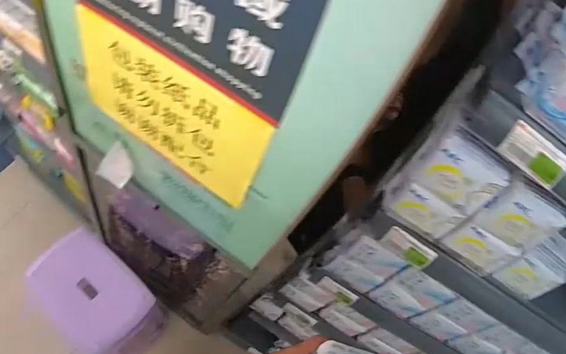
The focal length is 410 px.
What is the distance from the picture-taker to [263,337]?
135.2 centimetres

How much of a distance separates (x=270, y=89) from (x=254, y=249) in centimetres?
34.0

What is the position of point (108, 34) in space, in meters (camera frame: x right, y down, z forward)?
(-0.210, -0.170, 0.439)

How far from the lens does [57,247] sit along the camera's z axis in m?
0.973

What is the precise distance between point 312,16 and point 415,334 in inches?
26.96

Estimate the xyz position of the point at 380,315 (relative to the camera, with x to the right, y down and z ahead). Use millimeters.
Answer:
(202, 278, 769)

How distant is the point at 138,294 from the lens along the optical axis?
105.1 cm

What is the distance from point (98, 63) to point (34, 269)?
0.777m

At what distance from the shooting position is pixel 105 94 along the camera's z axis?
0.538 metres

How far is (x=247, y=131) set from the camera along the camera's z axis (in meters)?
0.437

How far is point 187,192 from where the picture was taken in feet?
2.079

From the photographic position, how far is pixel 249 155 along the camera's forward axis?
469 mm

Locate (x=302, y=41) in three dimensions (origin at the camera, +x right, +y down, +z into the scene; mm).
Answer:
(18, -108, 319)

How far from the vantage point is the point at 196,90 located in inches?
17.27

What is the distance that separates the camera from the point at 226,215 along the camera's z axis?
2.018ft
